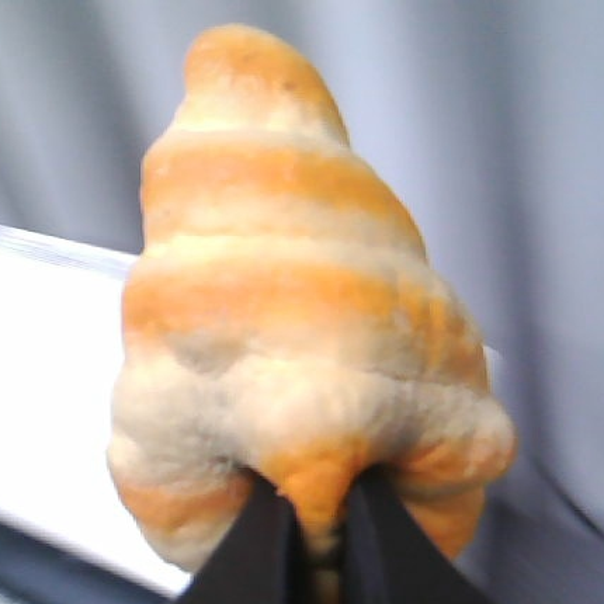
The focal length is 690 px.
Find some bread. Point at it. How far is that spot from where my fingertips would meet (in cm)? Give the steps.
Where the fingertips would meet: pixel (325, 509), depth ≈ 11.7 cm
Bread: pixel (290, 311), depth ≈ 9.8 cm
Ahead = object depth - fingertip depth = 9.8 - 11.7 = -1.9 cm
Right of the fingertips ≈ -0.5 cm
Down from the fingertips ≈ -3.3 cm
Distance = √(ahead² + right² + down²) = √((-1.9)² + (-0.5)² + (-3.3)²) = 3.8 cm
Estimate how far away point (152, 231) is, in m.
0.114
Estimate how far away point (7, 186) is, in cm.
58.4
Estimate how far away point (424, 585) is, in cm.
7.5
